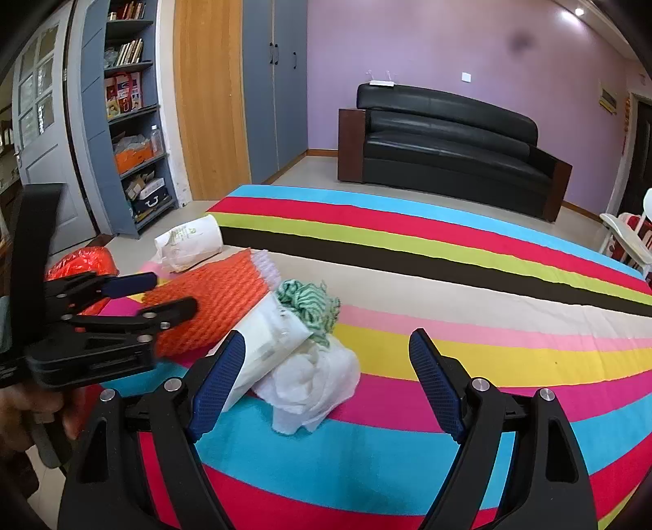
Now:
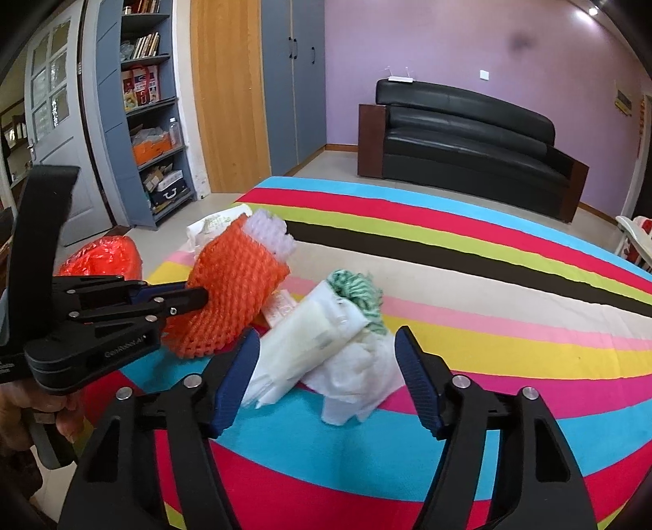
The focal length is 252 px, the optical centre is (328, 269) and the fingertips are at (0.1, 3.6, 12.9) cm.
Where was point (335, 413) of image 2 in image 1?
[284, 422]
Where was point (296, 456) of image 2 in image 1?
[252, 464]
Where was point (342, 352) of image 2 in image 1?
[286, 363]
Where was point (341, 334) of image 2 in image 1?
[282, 346]
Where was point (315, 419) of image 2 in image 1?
[267, 428]
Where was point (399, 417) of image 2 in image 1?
[351, 427]
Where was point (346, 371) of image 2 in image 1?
[290, 382]
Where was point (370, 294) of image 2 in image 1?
[317, 305]
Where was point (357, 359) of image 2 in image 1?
[300, 370]
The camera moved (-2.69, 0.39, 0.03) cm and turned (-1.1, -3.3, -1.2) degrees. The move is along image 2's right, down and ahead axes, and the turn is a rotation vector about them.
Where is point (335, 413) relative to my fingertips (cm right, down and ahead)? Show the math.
Same point in image 1: (284, 422)
Lens distortion: too large to triangulate
Estimated depth ≈ 14.7 cm
Right of the camera ≈ 0.5 cm
Down from the camera ≈ 9.5 cm
From the fingertips = (right, down, depth) − fingertips = (0.5, 9.5, 14.7) − (0.1, 3.6, 12.9) = (0.4, 5.9, 1.8) cm
Between the fingers? no
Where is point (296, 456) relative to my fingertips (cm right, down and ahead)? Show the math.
Same point in image 1: (252, 464)
Lens distortion: too large to triangulate
Estimated depth ≈ 13.0 cm
Right of the camera ≈ -2.1 cm
Down from the camera ≈ 12.2 cm
From the fingertips = (right, down, depth) − fingertips = (-2.1, 12.2, 13.0) − (0.1, 3.6, 12.9) = (-2.2, 8.6, 0.1) cm
Between the fingers? no
